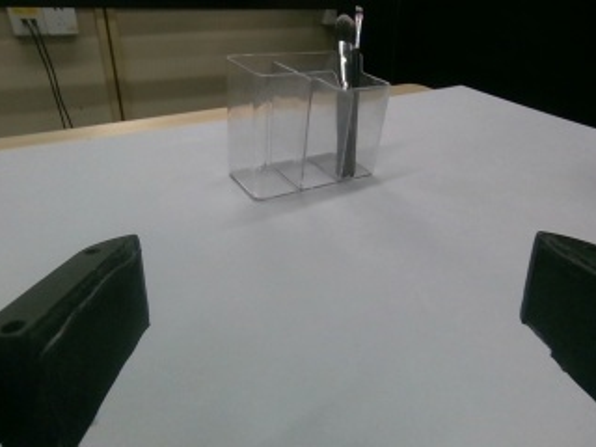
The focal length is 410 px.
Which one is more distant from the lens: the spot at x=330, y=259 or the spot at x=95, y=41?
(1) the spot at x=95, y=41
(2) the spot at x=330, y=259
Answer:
1
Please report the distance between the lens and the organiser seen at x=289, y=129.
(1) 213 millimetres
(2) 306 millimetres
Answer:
2
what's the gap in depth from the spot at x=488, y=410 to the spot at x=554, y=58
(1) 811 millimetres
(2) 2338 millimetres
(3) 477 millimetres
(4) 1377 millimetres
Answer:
1
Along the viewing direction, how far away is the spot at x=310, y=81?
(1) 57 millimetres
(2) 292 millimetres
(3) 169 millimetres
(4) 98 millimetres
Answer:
2
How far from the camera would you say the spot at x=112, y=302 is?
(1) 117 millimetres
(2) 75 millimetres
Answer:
2
